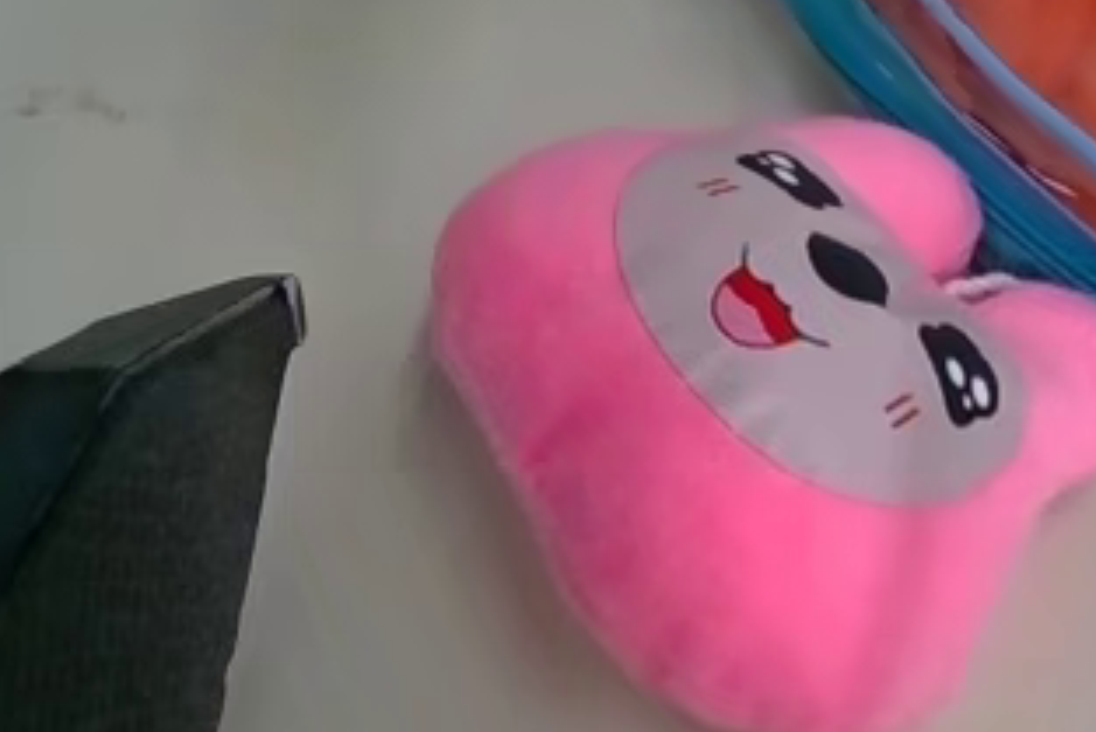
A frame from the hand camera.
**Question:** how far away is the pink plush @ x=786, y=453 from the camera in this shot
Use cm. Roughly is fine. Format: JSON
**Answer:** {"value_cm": 16}

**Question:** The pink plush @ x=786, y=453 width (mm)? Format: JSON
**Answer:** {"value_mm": 85}

